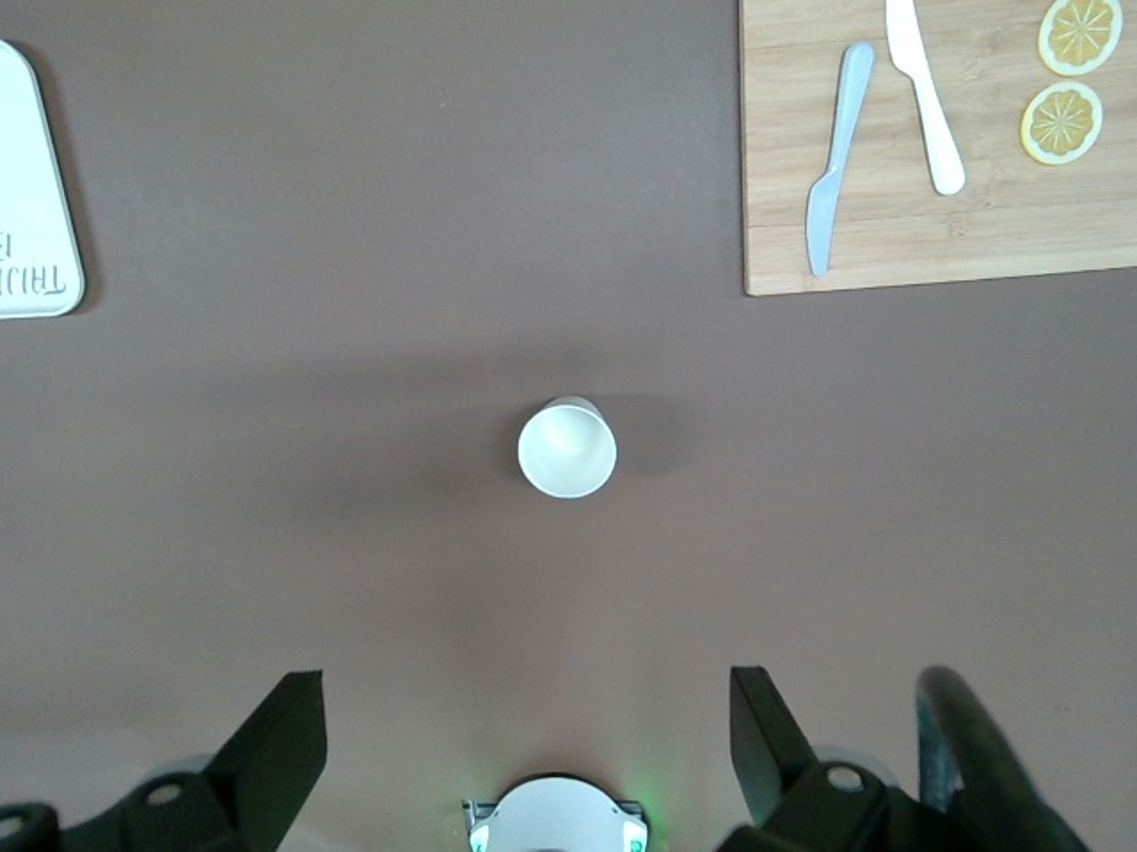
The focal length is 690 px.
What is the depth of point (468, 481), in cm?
63.4
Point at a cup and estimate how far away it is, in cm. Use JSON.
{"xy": [569, 446], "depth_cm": 59.1}
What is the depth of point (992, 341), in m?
0.583
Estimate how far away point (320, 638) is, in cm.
68.1
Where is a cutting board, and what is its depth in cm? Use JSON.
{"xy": [938, 194], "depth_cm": 54.6}
